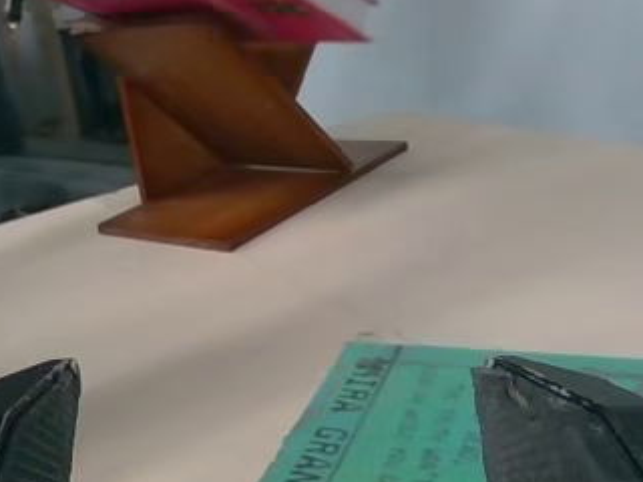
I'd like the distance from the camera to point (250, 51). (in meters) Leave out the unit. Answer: 0.649
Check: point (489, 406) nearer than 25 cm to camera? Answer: yes
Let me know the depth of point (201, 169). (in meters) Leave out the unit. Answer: 0.832
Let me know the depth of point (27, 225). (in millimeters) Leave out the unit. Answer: 784
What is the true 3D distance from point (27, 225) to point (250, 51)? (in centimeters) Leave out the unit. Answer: 30.9
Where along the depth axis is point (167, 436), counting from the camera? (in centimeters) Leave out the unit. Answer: 39.8
